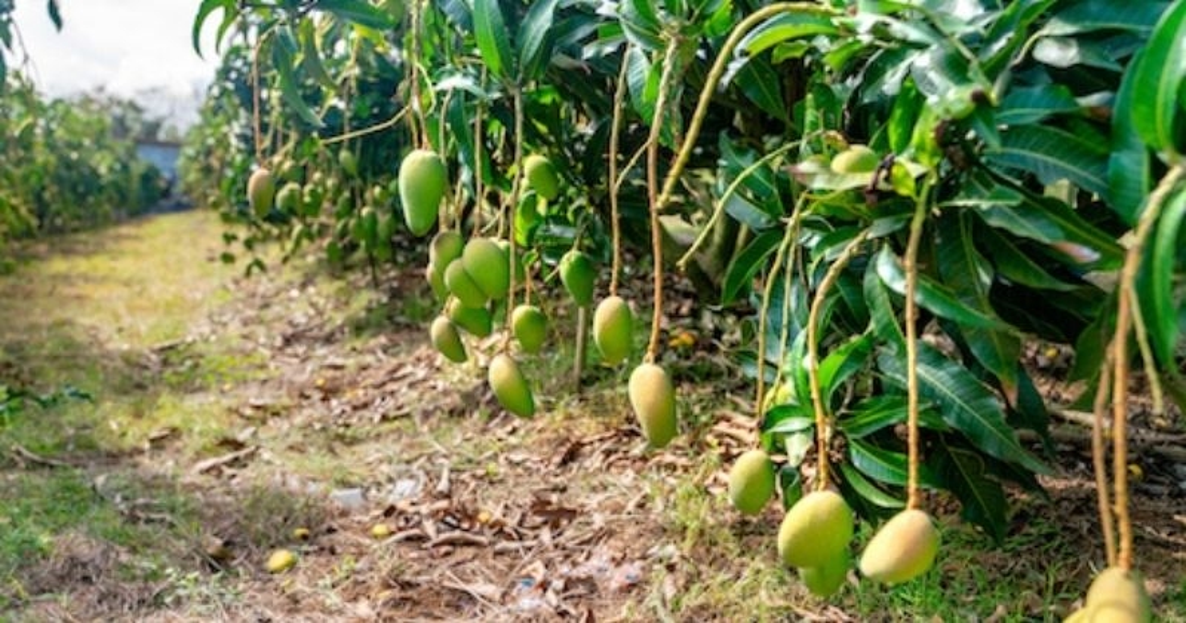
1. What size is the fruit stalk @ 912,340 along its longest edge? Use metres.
That's around 0.35 m.
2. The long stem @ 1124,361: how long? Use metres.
Looks like 0.35 m.
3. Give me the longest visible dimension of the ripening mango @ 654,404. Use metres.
Somewhere around 0.11 m.
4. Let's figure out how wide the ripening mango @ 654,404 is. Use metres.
Best guess: 0.05 m.
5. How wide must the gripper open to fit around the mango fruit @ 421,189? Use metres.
roughly 0.07 m
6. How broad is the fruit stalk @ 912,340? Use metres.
Approximately 0.01 m.
